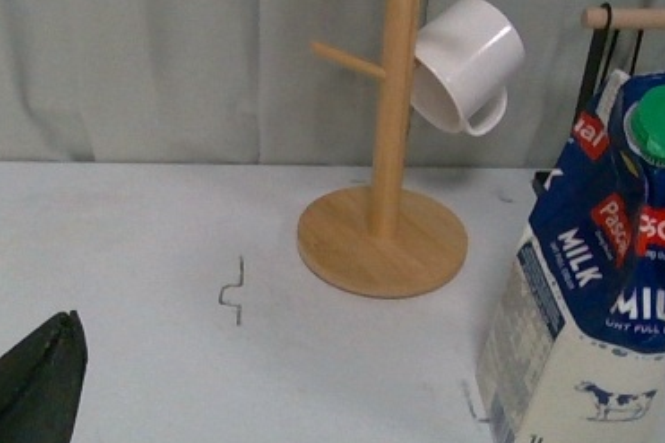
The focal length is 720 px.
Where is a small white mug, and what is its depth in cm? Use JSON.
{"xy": [468, 51], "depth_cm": 45.5}
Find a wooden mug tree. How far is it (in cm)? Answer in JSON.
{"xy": [380, 239], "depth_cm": 51.7}
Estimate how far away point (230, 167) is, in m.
0.629
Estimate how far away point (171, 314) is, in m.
0.469
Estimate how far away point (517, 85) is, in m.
0.569
